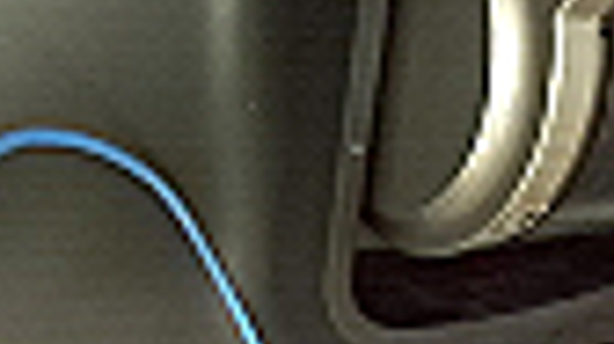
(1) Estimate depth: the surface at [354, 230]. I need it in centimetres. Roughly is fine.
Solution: About 22 cm from the camera.
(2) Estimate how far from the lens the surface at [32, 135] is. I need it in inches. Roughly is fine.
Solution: About 7 in from the camera.
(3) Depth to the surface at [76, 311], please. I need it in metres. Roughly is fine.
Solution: It's 0.21 m away.
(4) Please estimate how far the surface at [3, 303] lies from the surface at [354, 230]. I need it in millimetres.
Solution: About 109 mm apart.
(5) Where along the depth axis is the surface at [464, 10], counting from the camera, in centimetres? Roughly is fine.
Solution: It's roughly 18 cm from the lens.
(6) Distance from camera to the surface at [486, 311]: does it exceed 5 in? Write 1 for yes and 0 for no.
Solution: 1
